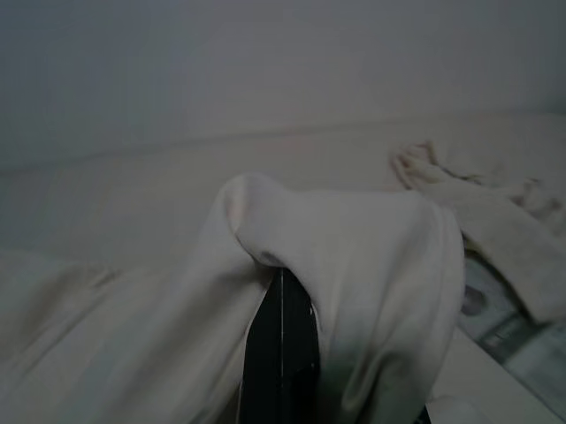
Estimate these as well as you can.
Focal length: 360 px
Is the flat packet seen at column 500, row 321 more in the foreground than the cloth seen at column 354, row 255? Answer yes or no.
No.

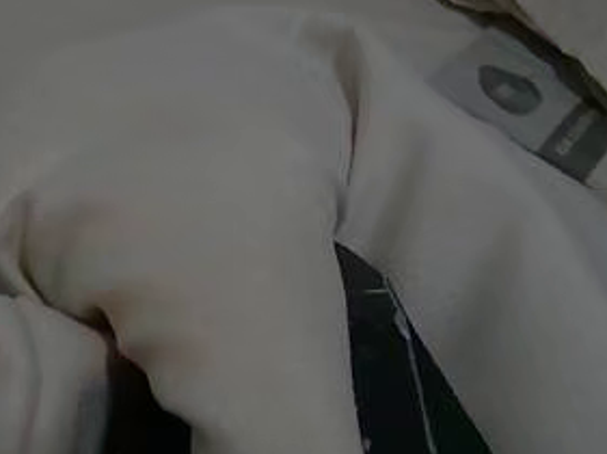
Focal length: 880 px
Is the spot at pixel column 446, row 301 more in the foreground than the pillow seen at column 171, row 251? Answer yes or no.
No.

